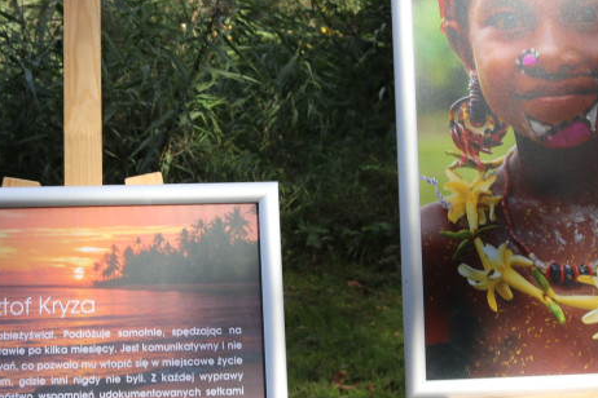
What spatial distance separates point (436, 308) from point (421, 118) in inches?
15.9

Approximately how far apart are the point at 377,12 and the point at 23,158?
3.05 m

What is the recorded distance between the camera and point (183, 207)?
2.23m

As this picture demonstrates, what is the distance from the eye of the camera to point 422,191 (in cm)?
235

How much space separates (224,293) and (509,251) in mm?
621

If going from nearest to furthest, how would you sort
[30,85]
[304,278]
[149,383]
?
[149,383] → [30,85] → [304,278]

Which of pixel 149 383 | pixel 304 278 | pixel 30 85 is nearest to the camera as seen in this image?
pixel 149 383

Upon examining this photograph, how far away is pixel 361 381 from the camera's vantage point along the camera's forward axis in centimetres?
441

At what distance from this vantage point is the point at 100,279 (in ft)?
7.24

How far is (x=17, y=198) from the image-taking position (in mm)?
2197

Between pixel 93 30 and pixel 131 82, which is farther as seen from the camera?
pixel 131 82

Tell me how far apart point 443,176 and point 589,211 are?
0.32 meters

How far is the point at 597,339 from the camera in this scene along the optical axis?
2384 millimetres

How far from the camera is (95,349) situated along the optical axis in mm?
2190

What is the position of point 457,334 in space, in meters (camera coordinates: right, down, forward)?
(0.33, 0.28, 2.36)

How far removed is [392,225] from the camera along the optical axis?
568cm

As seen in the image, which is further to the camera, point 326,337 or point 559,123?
point 326,337

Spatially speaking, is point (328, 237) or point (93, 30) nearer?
point (93, 30)

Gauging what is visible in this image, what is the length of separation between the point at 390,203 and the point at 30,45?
2.20 meters

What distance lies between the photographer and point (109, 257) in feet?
7.26

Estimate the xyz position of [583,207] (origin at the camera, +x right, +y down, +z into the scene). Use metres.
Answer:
(0.61, 0.02, 2.38)

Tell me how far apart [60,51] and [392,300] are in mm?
1965

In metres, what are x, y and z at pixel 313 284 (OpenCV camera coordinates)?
(0.07, 0.41, 5.34)
